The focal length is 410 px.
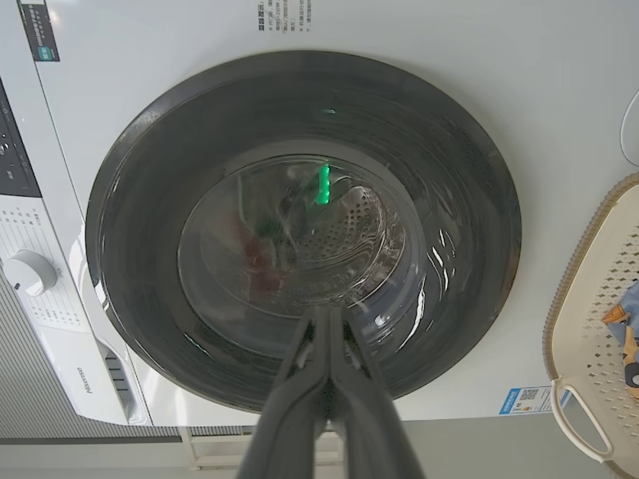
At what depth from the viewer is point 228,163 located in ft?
1.262

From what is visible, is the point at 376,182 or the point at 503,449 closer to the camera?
the point at 376,182

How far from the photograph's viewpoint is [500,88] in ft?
1.231

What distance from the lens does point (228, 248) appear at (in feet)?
1.573

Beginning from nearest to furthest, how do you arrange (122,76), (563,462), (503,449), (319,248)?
(122,76)
(319,248)
(563,462)
(503,449)

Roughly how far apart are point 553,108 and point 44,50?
46.1cm

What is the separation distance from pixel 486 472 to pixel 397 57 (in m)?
1.043

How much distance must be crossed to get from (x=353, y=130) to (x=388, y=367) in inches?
12.40

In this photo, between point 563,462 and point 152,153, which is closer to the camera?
point 152,153

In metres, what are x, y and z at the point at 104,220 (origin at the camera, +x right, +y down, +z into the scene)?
(-0.208, -0.019, 0.386)

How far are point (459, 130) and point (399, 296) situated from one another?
22.5 centimetres

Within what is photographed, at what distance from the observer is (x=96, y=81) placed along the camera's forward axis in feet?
1.152

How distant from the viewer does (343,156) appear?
0.396 m

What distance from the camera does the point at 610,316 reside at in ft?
1.586

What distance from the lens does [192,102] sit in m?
0.327

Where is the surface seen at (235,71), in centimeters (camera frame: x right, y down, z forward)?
(-6.7, -13.3, 32.3)

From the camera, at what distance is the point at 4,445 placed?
123.4 cm
